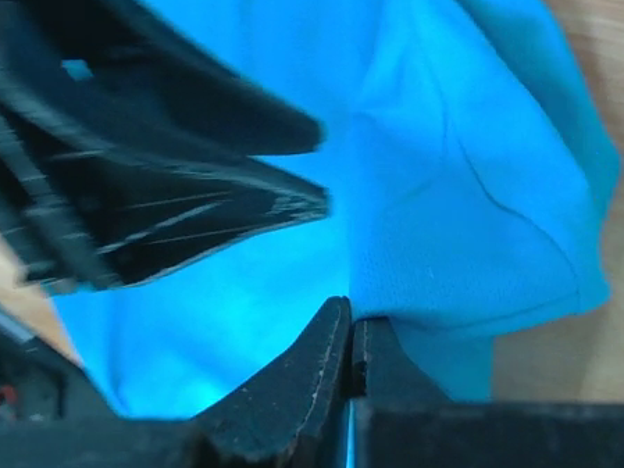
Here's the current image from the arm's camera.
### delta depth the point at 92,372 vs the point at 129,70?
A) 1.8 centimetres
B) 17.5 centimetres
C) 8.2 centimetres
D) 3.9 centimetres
B

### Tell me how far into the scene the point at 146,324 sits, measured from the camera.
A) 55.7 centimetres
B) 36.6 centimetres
B

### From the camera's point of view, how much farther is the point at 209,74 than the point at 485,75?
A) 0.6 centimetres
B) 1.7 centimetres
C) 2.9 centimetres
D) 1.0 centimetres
C

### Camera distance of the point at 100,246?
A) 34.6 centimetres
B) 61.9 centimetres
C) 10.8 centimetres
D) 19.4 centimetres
D

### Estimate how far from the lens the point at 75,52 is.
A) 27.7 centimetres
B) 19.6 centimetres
B

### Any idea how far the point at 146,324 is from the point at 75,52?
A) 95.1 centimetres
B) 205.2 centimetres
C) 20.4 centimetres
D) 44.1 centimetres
C

